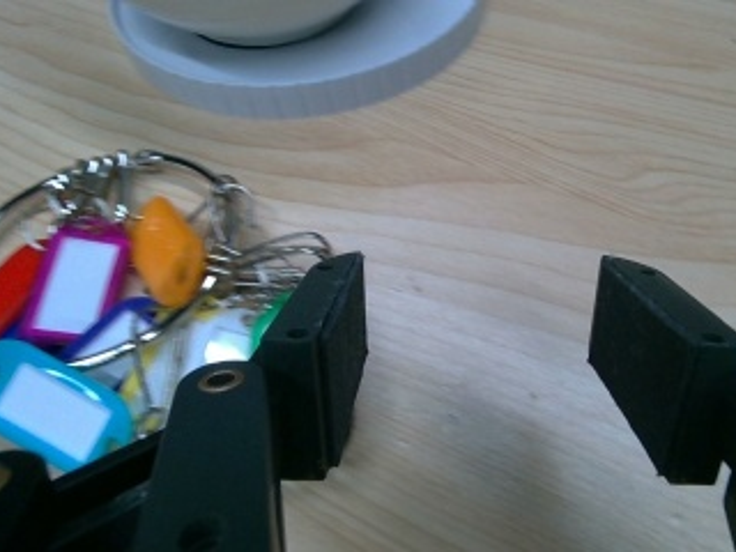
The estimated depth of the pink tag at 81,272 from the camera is 15 centimeters.
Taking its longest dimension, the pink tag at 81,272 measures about 4 centimeters.
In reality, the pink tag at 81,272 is 2 centimeters wide.
